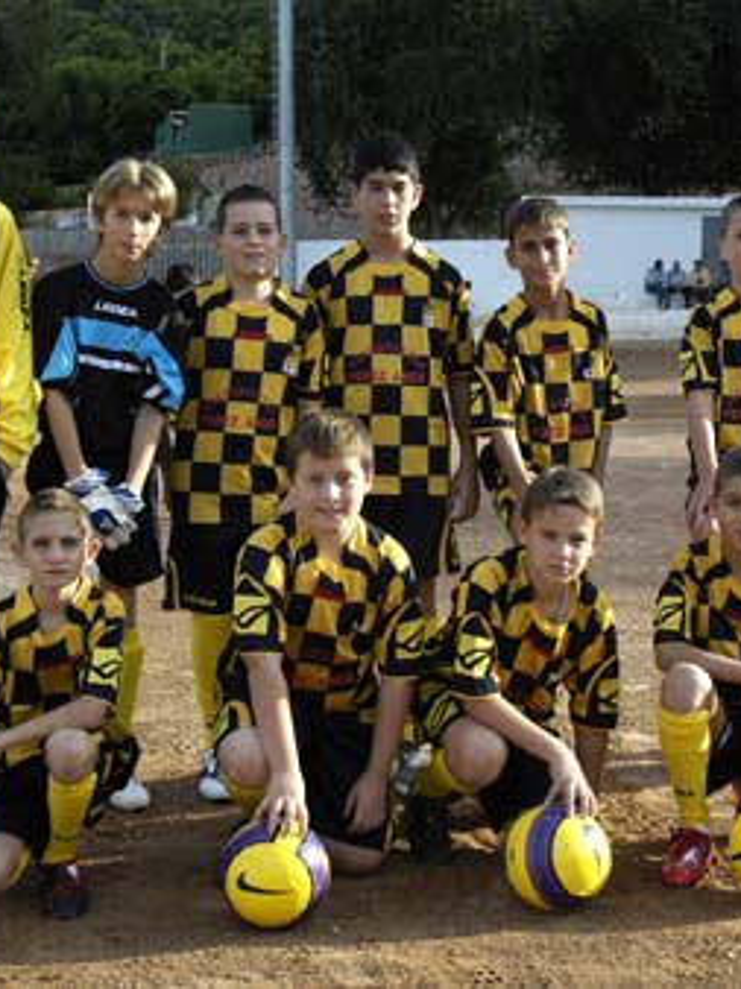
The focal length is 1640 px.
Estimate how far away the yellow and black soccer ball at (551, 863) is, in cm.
441.0
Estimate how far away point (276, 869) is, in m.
4.33
